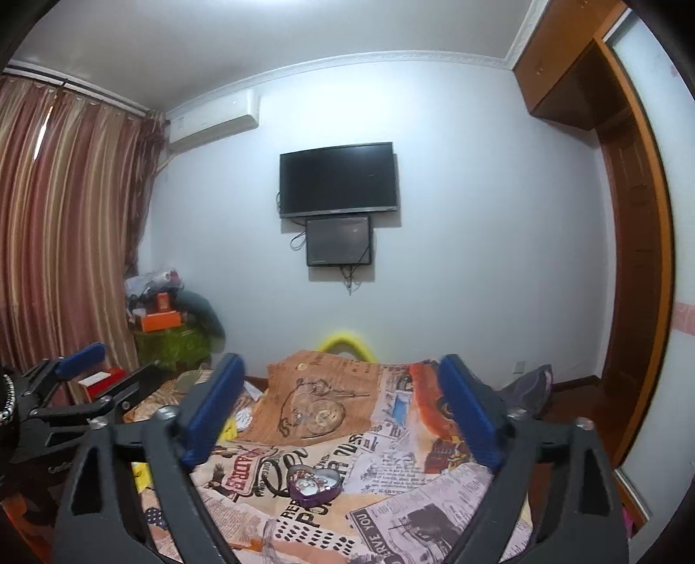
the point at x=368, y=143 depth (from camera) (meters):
1.48
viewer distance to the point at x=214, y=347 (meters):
1.90
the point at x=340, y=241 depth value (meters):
1.56
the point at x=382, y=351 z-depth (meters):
1.66
